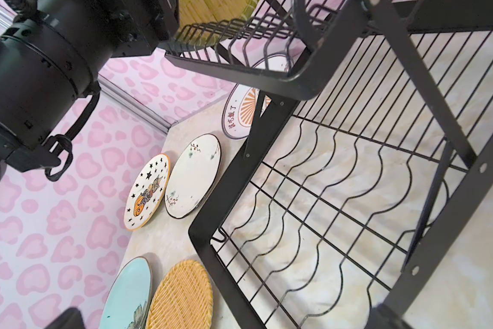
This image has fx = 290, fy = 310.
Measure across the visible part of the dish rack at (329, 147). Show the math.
Actual span ≈ 30.6 cm
Edges: (206, 23), (477, 206)
Span in the image = √((477 - 206)² + (206 - 23)²) = 327 px
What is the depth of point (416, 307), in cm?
26.7
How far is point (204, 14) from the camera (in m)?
0.33
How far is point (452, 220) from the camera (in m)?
0.23
